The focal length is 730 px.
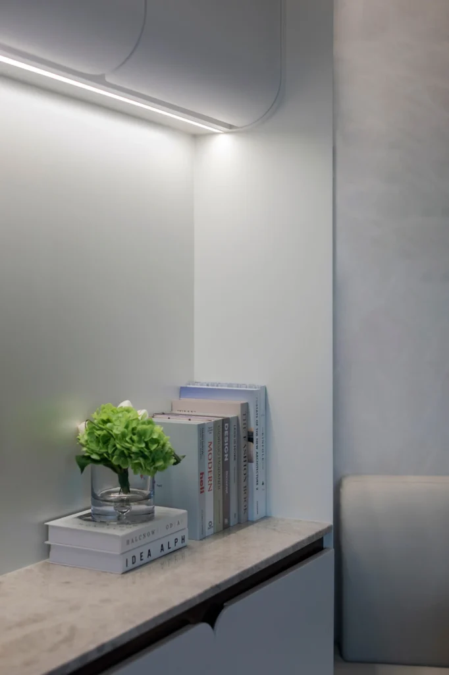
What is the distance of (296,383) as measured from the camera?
1619mm

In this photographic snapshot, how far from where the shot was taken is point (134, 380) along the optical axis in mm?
1560

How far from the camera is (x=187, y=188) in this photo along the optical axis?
67.5 inches

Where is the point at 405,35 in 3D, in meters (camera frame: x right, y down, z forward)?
(0.48, -0.79, 1.91)

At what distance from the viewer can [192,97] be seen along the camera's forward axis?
1.41 metres

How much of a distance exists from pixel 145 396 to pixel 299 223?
0.51 m

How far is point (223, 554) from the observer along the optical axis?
1.34 m

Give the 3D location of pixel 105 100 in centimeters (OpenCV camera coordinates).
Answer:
(-23, -46, 142)

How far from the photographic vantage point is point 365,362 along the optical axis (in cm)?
192

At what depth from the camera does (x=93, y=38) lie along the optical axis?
1139mm

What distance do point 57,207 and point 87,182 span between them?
0.35 ft

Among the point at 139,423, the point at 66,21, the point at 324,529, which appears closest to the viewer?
the point at 66,21

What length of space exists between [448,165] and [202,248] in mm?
685

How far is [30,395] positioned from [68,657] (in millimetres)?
496

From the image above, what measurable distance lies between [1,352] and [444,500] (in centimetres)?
110

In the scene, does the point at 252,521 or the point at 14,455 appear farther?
the point at 252,521

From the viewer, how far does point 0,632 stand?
39.2 inches

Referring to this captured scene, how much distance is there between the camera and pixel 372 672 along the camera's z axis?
1674 millimetres

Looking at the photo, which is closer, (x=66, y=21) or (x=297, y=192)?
(x=66, y=21)

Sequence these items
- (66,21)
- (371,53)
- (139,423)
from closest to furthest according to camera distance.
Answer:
(66,21) → (139,423) → (371,53)

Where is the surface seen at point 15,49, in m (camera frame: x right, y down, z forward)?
(-0.32, -0.43, 1.10)

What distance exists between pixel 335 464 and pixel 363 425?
0.13 metres
